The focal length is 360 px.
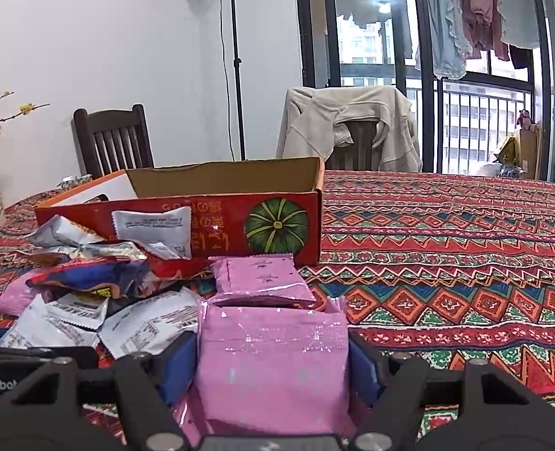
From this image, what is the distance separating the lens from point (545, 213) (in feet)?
1.50

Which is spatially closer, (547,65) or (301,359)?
(301,359)

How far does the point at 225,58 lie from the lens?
176.7 centimetres

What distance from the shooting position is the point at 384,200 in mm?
544

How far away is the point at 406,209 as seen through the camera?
1.588 feet

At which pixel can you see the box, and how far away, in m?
[223,221], 0.321 m

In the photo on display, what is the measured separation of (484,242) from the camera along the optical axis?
14.06 inches

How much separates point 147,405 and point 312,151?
1.28m

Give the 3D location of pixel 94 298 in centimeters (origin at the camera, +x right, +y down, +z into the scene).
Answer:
(-14.7, 5.7, 25.4)

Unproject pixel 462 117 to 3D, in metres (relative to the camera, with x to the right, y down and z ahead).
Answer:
(1.992, -1.203, 3.362)

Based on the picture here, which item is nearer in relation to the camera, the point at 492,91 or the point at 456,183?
the point at 456,183

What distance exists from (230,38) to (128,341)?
74.35 inches

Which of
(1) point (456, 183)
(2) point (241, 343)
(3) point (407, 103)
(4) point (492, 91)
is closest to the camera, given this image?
(2) point (241, 343)

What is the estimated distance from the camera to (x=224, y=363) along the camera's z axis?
0.381ft

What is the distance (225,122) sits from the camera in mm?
2021

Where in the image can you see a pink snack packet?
(270, 364)

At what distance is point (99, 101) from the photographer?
108.4 cm

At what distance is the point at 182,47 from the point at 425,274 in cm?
181.7

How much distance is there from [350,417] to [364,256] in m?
0.24

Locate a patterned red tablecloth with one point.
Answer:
(485, 283)
